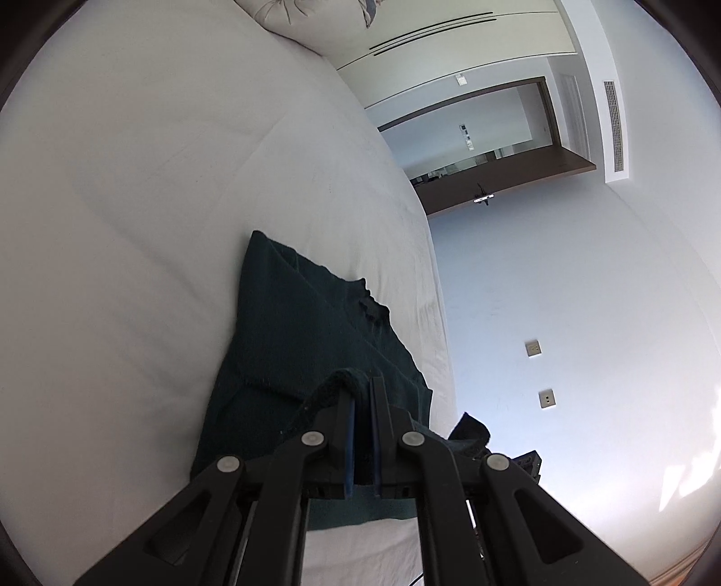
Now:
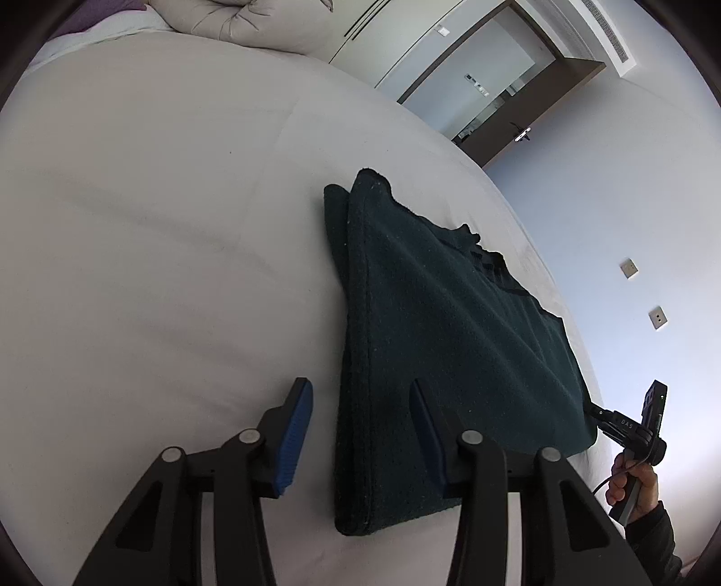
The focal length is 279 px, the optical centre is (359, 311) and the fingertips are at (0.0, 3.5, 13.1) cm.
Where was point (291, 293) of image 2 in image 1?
[203, 311]
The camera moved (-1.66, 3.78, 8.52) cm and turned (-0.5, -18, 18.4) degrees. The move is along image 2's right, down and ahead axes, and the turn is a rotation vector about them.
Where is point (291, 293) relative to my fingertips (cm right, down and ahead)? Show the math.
Same point in image 1: (203, 311)
Lens distortion: too large to triangulate
Estimated depth ~ 14.6 cm
Right of the camera = (x - centre x) * depth / focal length = (291 - 359) * 14.6 / 279 = -3.6 cm
Down from the camera = (y - centre y) * depth / focal length = (293 - 311) * 14.6 / 279 = -0.9 cm
From the fingertips = (right, down, depth) - fingertips = (-3.6, -0.9, 14.6) - (0.0, 3.5, 13.1) = (-3.6, -4.4, 1.5) cm
Would closing now pinch that exact spot? no
